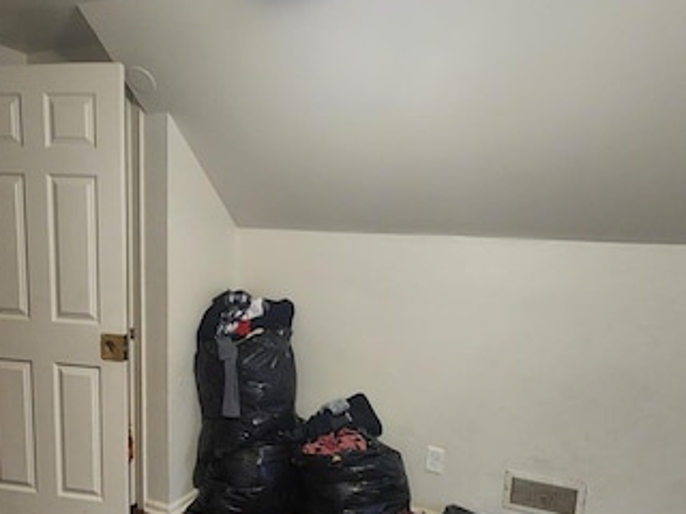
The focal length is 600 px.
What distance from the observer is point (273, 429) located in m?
2.78

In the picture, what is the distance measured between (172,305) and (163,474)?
2.65ft

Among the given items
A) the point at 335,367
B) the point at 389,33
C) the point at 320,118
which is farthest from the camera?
the point at 335,367

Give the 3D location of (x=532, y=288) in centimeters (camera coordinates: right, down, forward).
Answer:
(80, 15, 258)

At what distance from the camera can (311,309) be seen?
3002 millimetres

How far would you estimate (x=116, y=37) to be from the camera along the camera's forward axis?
2414 mm

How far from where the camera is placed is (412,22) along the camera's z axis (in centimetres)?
201

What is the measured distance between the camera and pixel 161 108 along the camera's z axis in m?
2.63

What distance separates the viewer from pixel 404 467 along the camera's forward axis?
108 inches

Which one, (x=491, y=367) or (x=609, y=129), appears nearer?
(x=609, y=129)

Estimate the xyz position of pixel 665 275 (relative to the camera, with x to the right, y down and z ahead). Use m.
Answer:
(1.24, 0.09, 2.39)

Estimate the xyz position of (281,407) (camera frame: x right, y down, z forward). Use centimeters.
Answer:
(-30, 74, 282)

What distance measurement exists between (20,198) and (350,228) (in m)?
1.42

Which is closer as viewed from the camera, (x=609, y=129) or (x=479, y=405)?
(x=609, y=129)

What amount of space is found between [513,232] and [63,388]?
2.00 meters

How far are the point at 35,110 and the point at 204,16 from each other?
2.57ft

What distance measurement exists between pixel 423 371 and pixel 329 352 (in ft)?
1.61

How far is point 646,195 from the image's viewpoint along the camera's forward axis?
7.41ft

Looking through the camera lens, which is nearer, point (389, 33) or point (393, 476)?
point (389, 33)

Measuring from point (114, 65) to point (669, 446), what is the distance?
8.61 ft

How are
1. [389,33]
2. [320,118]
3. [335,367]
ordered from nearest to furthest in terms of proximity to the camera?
[389,33]
[320,118]
[335,367]

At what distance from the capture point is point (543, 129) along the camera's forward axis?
7.15 ft

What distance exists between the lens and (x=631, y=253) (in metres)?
2.44
